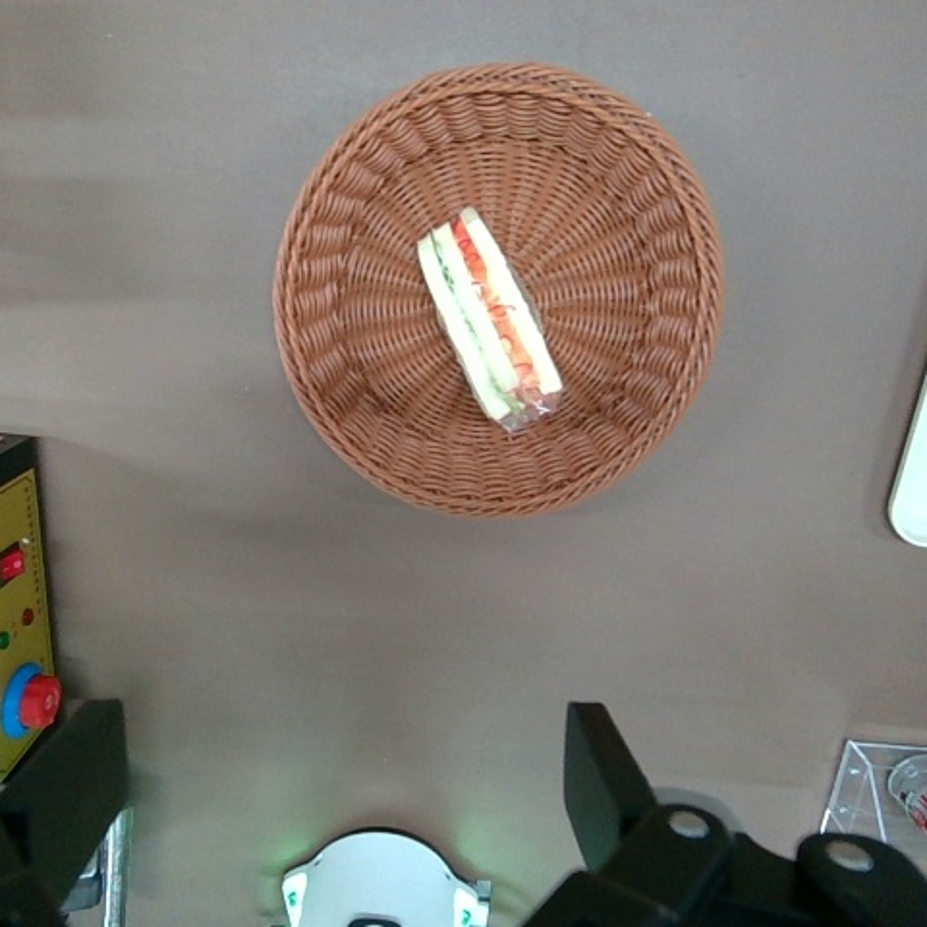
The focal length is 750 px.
How much is the width of the basket?

29.0 centimeters.

What's the spatial distance between the sandwich at column 493, row 321 and the basket at column 346, row 367?

13.7 centimeters.

Give me the range from the camera to the basket.

54.7 centimeters.

